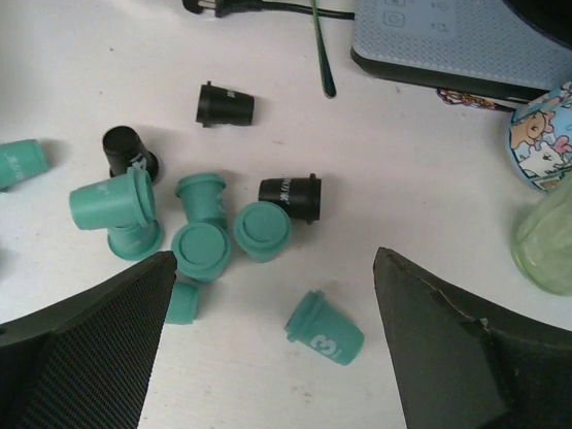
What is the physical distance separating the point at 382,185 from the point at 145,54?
24.0 centimetres

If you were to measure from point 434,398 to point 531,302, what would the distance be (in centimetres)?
24.0

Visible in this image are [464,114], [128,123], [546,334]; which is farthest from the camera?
[464,114]

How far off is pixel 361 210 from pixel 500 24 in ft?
0.67

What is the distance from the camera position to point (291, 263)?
288 mm

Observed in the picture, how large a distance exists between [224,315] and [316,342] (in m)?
0.07

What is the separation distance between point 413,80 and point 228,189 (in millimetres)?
178

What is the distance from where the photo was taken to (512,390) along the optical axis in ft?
0.21

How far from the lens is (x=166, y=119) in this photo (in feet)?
1.09

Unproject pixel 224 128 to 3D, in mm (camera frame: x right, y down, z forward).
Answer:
(-51, -71, 333)

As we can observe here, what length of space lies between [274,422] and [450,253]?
171 millimetres

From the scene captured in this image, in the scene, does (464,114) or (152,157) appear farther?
(464,114)

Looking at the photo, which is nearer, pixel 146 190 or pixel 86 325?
pixel 86 325

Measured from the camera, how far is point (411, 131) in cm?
34.7

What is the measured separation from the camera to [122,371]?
0.334 ft

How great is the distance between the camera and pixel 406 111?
1.169ft

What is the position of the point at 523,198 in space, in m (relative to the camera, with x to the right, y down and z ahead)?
(0.190, -0.013, 0.327)

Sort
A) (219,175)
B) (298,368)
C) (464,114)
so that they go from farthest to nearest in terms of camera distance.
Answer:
(464,114) > (219,175) > (298,368)

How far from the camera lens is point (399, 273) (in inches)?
4.76

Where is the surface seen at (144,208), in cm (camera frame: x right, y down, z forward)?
(-8.0, -0.3, 22.7)

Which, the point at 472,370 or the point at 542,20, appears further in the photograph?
the point at 542,20

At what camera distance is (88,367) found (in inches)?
3.30

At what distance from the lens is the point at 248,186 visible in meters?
0.31
